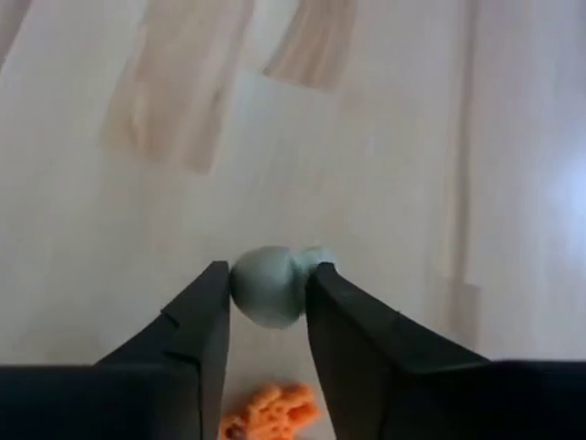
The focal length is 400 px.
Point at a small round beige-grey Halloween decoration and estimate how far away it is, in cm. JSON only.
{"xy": [271, 290], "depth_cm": 9.6}
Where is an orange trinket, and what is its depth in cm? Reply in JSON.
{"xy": [271, 410], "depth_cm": 12.1}
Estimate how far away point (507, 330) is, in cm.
14.8
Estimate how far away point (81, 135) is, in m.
0.147
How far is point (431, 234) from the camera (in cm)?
15.4
